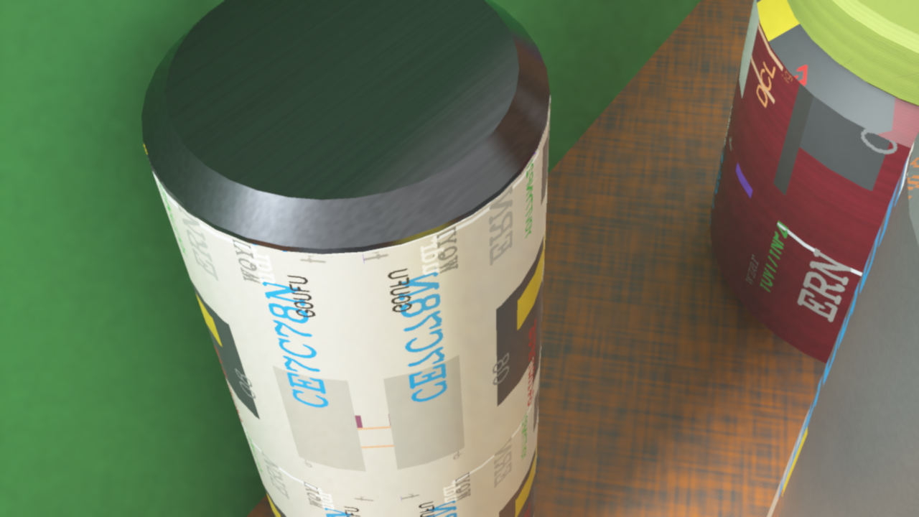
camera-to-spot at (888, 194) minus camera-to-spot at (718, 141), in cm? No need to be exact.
-10cm.

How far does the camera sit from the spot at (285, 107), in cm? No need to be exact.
14cm.

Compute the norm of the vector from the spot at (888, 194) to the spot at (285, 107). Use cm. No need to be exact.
13cm.

